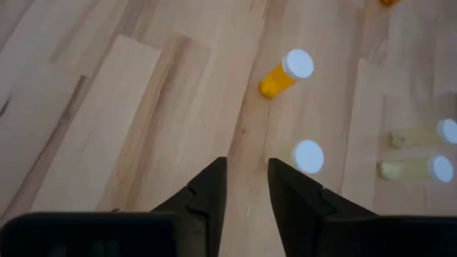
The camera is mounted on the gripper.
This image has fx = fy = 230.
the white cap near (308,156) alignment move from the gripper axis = Right by 5.1 cm, down by 2.5 cm
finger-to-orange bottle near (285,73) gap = 12.0 cm
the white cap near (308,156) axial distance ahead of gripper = 6.6 cm
